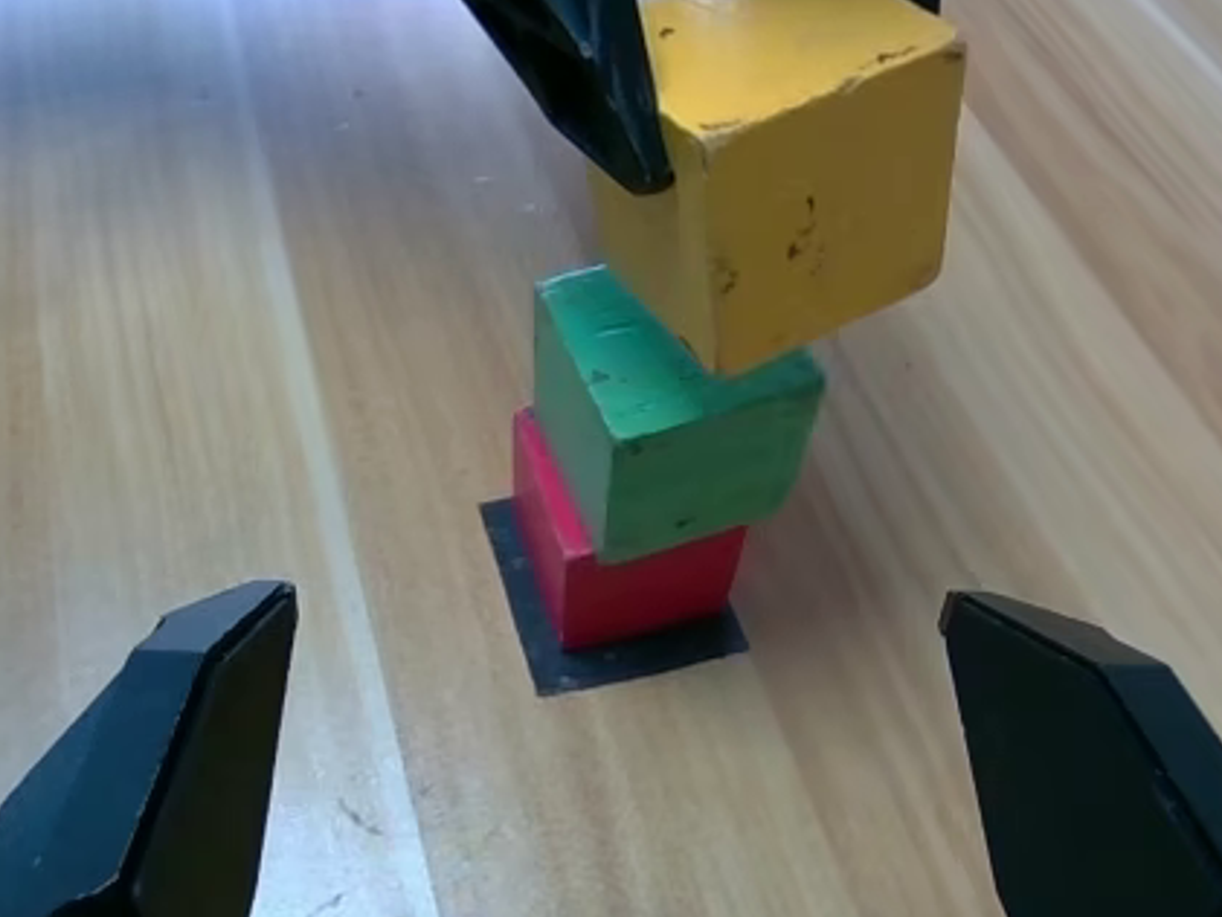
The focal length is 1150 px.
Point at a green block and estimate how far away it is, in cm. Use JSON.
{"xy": [669, 416], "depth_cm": 19.3}
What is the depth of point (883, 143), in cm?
15.2
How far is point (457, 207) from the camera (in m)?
0.338
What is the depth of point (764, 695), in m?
0.253
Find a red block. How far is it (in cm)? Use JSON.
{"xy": [616, 576], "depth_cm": 23.6}
